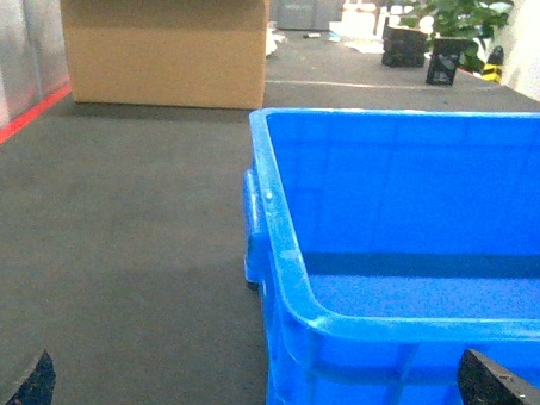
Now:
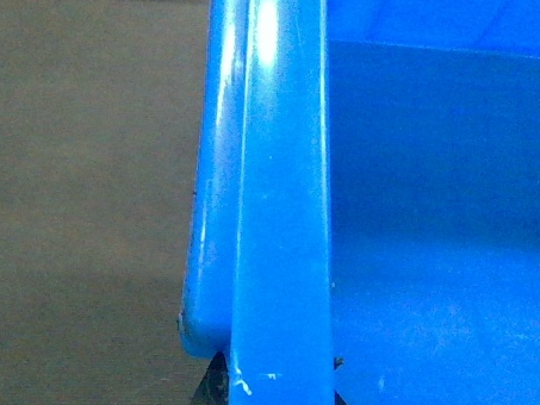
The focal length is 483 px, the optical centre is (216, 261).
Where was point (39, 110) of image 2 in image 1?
[164, 178]
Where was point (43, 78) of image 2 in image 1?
[163, 162]
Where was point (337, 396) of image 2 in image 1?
on the gripper
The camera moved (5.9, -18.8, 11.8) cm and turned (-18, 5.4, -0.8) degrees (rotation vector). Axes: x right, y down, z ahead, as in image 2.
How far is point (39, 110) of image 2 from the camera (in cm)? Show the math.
Same point in image 1: (164, 178)
Lens distortion: small
Corrected for the turn = (164, 178) rotated by (18, -5.4, 0.8) degrees = (111, 3)
Parallax in y = 3 - 110 = -107 px
Pixels from centre = 3 - 261 = -258 px
Depth = (focal length · move down - pixels from centre · move ahead) / parallax = (483 · (-18.8) - (-258) · 11.8) / (-107) = (-9080.4 - (-3044.4)) / (-107) = -6036 / (-107) = 56.4 cm
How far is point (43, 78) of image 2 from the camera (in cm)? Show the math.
Same point in image 1: (163, 162)
Lens distortion: small
Corrected for the turn = (163, 162) rotated by (18, -5.4, 0.8) degrees = (109, -18)
Parallax in y = -18 - 78 = -96 px
Pixels from centre = -18 - 261 = -279 px
Depth = (focal length · move down - pixels from centre · move ahead) / parallax = (483 · (-18.8) - (-279) · 11.8) / (-96) = (-9080.4 - (-3292.2)) / (-96) = -5788.2 / (-96) = 60.3 cm
